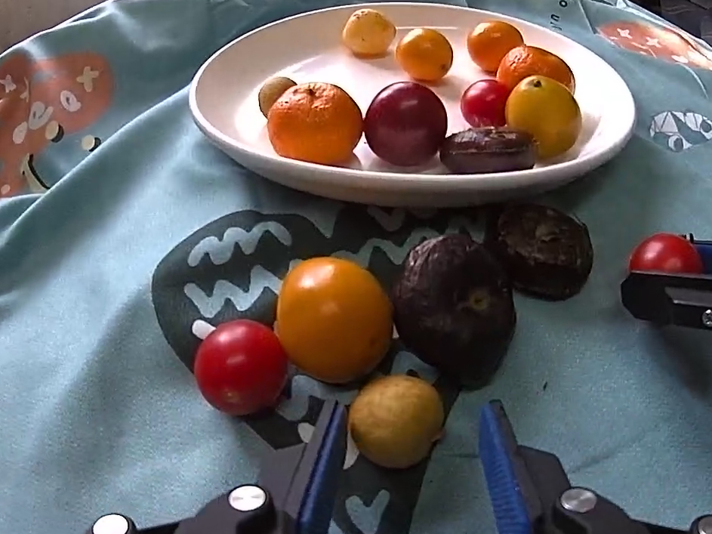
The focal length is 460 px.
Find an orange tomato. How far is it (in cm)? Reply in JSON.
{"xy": [333, 310], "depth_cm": 13.5}
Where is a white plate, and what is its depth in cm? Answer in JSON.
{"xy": [299, 47], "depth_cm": 29.2}
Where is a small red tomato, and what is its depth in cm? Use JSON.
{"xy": [241, 368], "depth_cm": 12.8}
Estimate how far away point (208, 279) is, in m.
0.164
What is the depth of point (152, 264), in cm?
16.6
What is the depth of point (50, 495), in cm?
10.8
